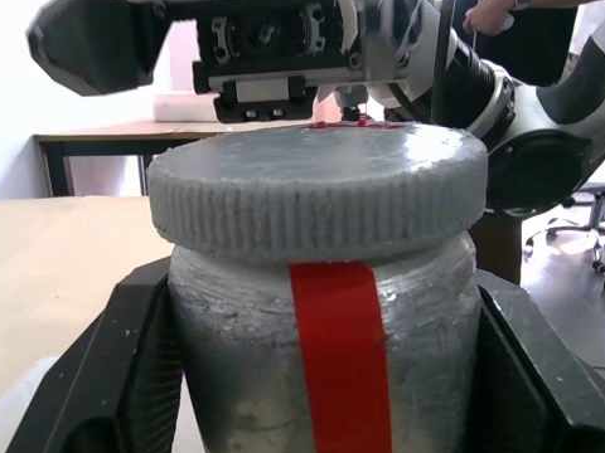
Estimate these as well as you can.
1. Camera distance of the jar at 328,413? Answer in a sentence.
The jar at 328,413 is at a depth of 6.4 centimeters.
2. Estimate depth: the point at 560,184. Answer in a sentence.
The point at 560,184 has a depth from the camera of 32.8 centimeters.
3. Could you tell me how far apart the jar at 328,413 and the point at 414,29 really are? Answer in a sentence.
Taking depth into account, the jar at 328,413 and the point at 414,29 are 18.9 centimeters apart.
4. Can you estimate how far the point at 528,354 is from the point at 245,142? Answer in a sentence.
From the point at 245,142 to the point at 528,354 it is 5.3 centimeters.
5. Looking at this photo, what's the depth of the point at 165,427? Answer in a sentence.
The point at 165,427 is at a depth of 7.7 centimeters.
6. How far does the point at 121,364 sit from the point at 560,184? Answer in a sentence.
The distance from the point at 560,184 to the point at 121,364 is 32.8 centimeters.
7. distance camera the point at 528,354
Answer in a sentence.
The point at 528,354 is at a depth of 6.6 centimeters.
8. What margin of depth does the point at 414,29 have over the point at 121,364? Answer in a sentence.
Behind the point at 121,364, at a greater camera distance, sits the point at 414,29, by 14.9 centimeters.
